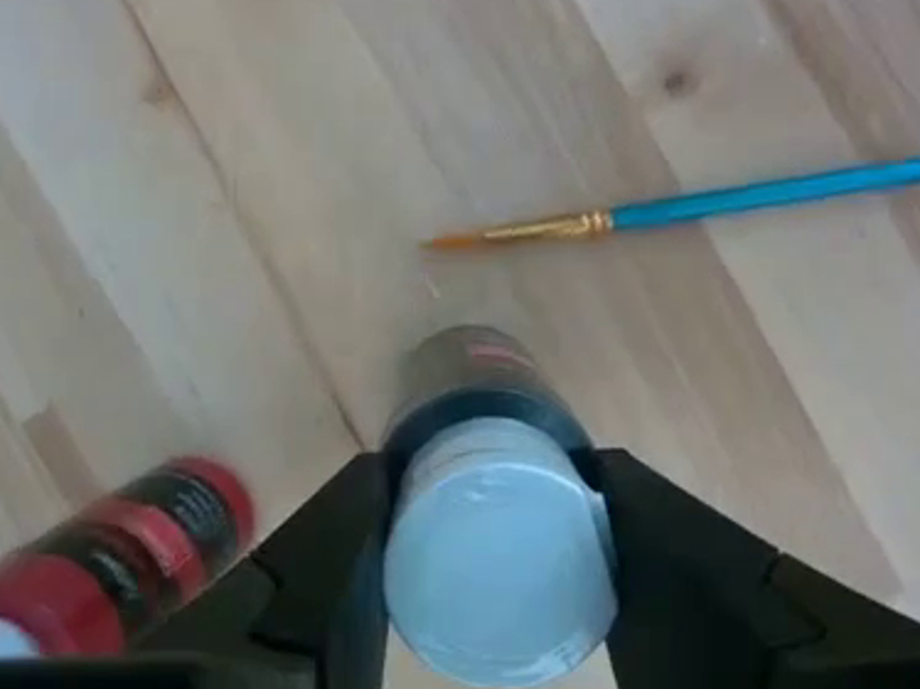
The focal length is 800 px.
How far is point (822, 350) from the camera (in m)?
0.172
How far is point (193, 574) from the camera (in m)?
0.174
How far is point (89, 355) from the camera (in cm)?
20.8
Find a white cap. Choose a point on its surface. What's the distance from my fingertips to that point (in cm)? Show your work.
Where the fingertips would meet: at (506, 494), depth ≈ 10.9 cm
White cap: at (500, 601), depth ≈ 8.6 cm
Forward = object depth - fingertip depth = 8.6 - 10.9 = -2.3 cm
Right of the fingertips ≈ -0.3 cm
Down from the fingertips ≈ 0.8 cm
Straight-line distance = √(forward² + right² + down²) = √((-2.3)² + (-0.3)² + 0.8²) = 2.5 cm
